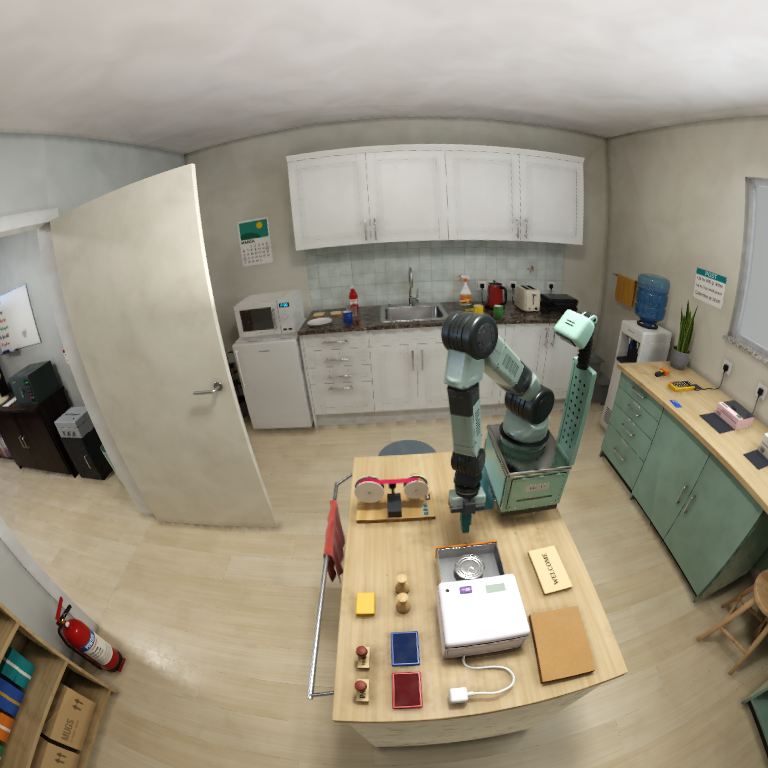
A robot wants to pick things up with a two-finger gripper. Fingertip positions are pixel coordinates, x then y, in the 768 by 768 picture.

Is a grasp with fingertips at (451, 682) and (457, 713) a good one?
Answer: Yes

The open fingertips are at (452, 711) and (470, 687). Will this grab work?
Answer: Yes

